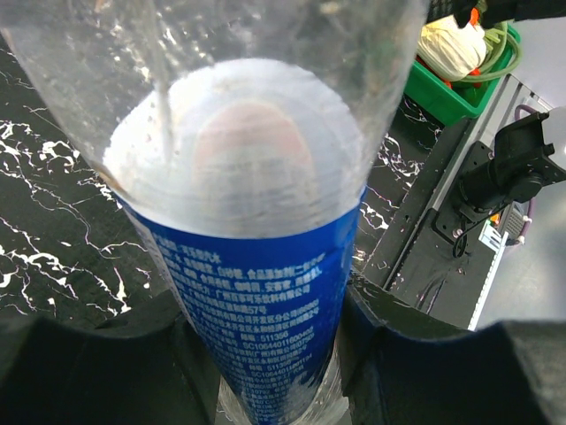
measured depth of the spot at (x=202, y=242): 54 millimeters.
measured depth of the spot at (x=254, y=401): 95 millimeters.
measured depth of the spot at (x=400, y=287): 455 millimeters.
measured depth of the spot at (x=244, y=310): 64 millimeters.
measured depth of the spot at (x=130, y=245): 382 millimeters.
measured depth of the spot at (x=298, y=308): 67 millimeters.
